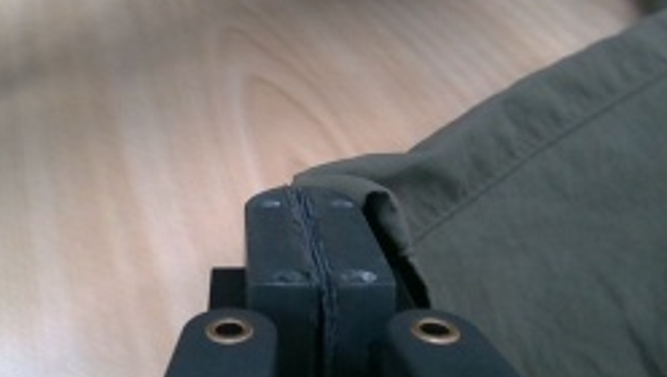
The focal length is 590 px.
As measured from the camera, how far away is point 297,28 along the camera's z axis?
0.679 feet

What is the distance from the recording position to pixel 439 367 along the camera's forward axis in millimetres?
66

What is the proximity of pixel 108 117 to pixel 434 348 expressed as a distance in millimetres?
157

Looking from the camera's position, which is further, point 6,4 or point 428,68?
point 6,4

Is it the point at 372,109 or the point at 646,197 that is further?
the point at 372,109

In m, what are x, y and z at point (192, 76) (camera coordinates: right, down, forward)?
(-0.049, -0.039, 0.198)

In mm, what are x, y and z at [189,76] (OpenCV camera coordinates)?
(-50, -39, 198)

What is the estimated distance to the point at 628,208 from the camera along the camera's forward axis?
148 mm

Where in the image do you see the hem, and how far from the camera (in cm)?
[415, 187], 15.5 cm

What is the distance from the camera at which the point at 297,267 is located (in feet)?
0.27

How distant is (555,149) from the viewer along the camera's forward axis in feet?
0.53

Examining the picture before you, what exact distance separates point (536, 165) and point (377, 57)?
0.06 m

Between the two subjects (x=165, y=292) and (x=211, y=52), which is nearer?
(x=165, y=292)

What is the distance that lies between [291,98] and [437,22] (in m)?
0.06

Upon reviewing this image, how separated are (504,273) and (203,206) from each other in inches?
3.24

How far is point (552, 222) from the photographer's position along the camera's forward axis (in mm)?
147

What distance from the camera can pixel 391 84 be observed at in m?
0.19

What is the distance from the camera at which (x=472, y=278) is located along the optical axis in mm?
139
